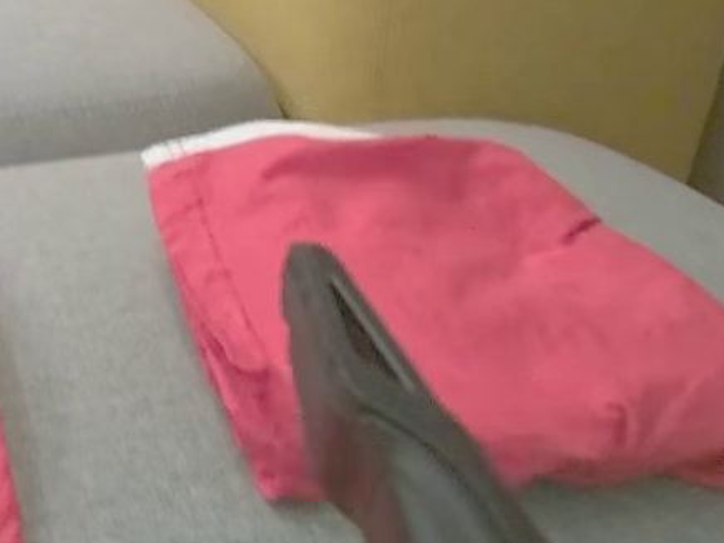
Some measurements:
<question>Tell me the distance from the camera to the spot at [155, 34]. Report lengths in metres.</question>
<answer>0.66 m</answer>
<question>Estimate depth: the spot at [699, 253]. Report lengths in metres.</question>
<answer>0.40 m</answer>
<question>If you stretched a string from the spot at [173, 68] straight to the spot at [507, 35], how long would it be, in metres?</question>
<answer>0.24 m</answer>
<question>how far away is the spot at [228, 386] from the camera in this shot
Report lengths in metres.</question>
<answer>0.24 m</answer>
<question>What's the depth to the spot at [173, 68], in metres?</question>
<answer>0.63 m</answer>
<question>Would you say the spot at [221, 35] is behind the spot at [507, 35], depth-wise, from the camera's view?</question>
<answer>yes</answer>
